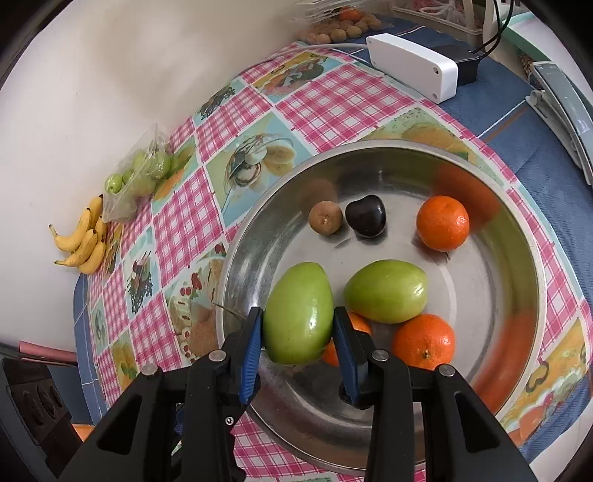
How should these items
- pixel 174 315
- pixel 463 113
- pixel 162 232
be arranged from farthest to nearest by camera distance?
pixel 162 232, pixel 174 315, pixel 463 113

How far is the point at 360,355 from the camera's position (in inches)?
3.07

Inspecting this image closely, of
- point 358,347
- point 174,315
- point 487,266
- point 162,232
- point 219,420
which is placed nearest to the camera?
point 219,420

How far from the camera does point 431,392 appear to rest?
0.062m

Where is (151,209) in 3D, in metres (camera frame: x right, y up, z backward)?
(-0.237, 0.075, -0.315)

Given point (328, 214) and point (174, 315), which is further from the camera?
point (174, 315)

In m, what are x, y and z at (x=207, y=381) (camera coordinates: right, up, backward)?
(-0.030, -0.043, -0.064)

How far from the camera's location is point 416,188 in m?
0.149

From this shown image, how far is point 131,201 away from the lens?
314mm

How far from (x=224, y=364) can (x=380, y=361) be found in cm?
5.8

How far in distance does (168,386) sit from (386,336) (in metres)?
0.135

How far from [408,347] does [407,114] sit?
8.05 inches

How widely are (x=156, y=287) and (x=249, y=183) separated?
0.187 meters

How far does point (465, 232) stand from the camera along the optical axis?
0.110m

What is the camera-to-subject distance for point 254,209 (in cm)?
17.4

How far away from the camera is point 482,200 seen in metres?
0.110

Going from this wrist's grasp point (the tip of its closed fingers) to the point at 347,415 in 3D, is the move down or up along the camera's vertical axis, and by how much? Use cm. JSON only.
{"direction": "down", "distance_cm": 8.3}

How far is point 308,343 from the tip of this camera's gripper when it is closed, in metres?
0.029

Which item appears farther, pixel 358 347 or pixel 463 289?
pixel 463 289

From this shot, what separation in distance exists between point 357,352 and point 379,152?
0.441 feet

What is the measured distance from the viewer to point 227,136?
0.887 feet

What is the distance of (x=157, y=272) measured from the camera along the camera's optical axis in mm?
272

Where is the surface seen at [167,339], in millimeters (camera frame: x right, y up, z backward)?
(-158, -104, -236)

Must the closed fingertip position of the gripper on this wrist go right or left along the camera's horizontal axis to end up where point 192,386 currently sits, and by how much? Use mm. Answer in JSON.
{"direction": "left", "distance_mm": 35}

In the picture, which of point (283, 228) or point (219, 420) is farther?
point (283, 228)

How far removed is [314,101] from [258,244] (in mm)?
185

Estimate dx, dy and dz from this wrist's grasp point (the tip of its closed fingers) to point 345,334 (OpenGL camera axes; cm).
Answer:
(2.1, 0.2, 3.6)
